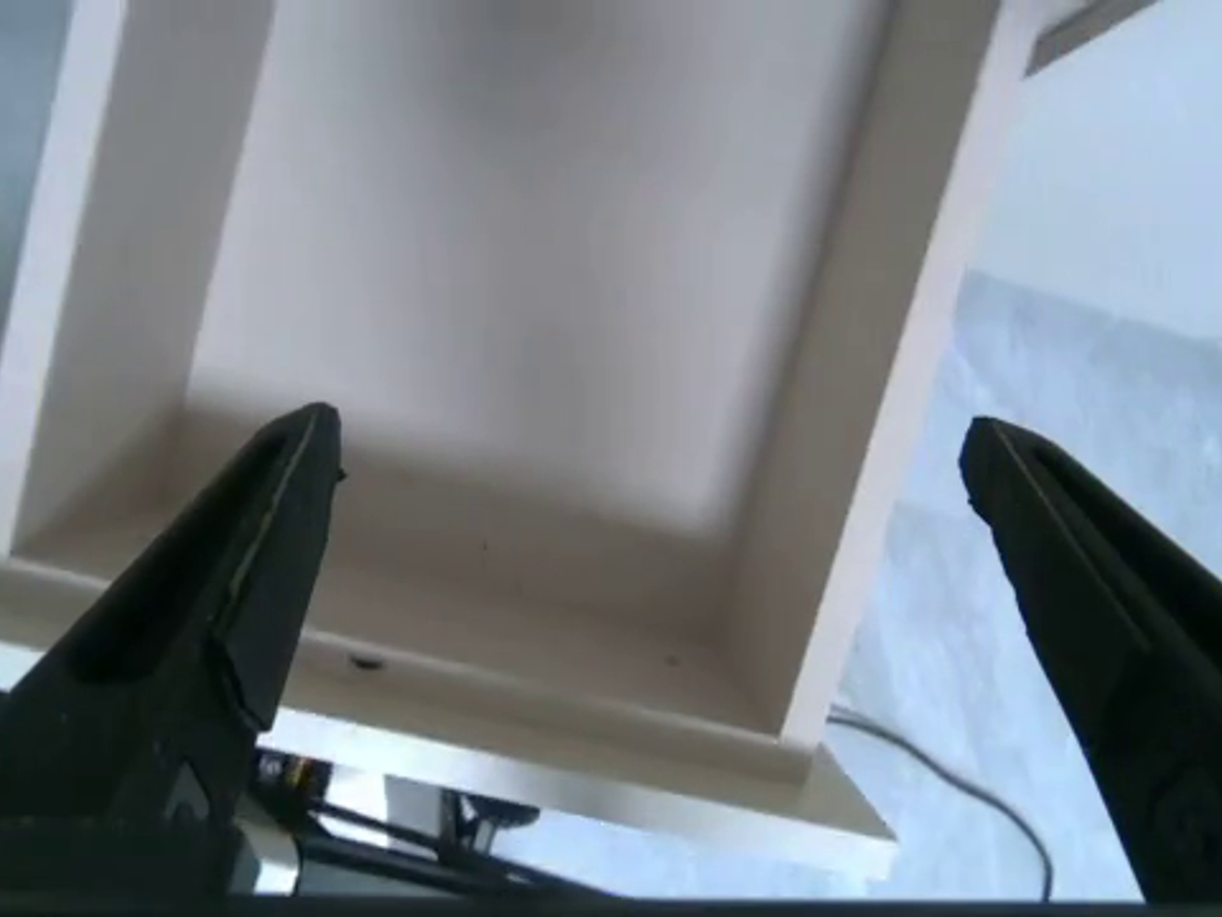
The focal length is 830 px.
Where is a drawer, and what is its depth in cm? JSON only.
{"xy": [563, 230], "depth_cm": 43.9}
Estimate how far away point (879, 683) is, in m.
0.866
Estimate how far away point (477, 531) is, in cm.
45.9
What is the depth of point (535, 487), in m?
0.458
